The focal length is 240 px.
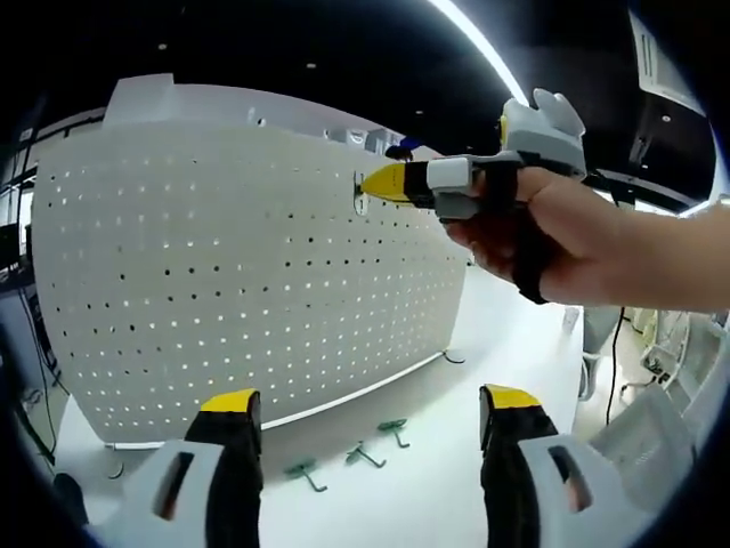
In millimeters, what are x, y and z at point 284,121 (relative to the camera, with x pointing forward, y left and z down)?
(2253, 975, -1830)

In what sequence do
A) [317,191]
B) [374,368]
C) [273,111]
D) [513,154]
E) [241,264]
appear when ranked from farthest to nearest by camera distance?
[273,111] > [374,368] > [317,191] > [241,264] > [513,154]

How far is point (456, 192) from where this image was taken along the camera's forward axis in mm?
150

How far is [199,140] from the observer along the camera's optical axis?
0.498 ft

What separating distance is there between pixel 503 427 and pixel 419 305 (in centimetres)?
35.9

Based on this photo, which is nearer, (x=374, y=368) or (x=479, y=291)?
(x=374, y=368)

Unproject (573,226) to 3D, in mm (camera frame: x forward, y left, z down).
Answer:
(103, -122, -31)

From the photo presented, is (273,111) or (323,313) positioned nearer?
(323,313)

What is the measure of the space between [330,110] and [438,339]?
314.6cm

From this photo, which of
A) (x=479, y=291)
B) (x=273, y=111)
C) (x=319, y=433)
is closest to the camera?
(x=319, y=433)

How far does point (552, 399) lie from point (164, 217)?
667 mm

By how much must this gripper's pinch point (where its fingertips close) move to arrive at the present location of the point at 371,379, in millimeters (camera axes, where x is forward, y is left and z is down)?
(266, -7, 122)

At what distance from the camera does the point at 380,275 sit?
1.117 ft

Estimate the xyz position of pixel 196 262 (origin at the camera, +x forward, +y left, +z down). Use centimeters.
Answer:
(18.4, 16.1, -1.6)

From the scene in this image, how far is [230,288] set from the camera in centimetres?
21.3

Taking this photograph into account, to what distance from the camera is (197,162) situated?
0.522 feet

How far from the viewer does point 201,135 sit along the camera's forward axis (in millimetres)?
151

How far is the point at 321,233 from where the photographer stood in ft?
0.867

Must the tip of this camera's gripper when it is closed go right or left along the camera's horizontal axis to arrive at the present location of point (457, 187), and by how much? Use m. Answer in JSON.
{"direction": "right", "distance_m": 0.060}

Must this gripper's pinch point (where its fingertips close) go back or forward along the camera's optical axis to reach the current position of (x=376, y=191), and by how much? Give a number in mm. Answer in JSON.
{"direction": "forward", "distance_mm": 64}

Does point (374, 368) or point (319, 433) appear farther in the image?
point (374, 368)

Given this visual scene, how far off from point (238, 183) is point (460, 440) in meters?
0.428

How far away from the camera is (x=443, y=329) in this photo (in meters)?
0.511

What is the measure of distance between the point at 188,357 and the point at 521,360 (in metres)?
0.677

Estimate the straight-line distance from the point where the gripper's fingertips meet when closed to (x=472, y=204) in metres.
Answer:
0.130

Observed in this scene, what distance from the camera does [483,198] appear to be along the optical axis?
0.472ft

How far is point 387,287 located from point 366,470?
26.0 cm
